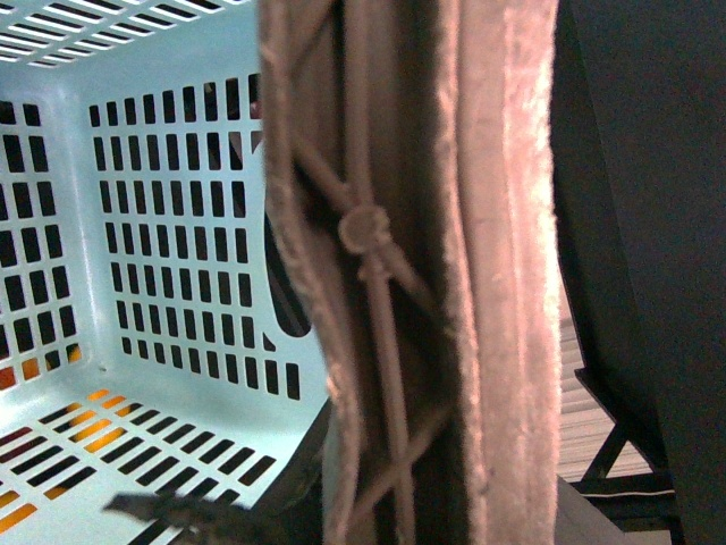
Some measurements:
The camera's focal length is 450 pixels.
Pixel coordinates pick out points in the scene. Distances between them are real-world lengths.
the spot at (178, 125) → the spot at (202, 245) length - 73 mm.
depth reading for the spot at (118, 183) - 300 mm.
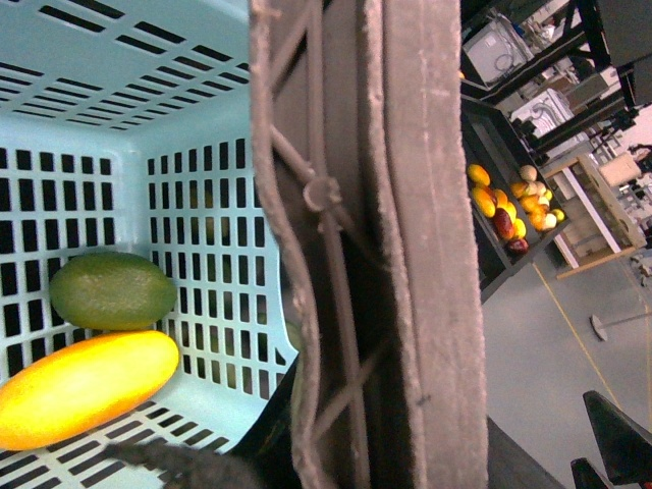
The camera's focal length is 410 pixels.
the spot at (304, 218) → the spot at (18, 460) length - 279 mm.
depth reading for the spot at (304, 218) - 74 mm.
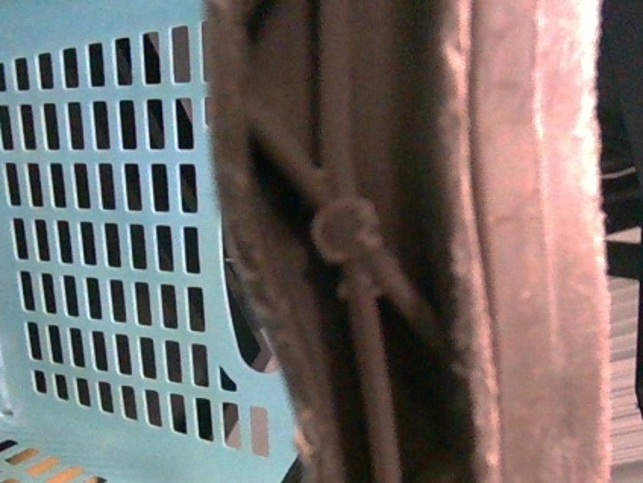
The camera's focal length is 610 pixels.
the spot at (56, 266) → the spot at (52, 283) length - 15 mm.
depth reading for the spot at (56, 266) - 313 mm.
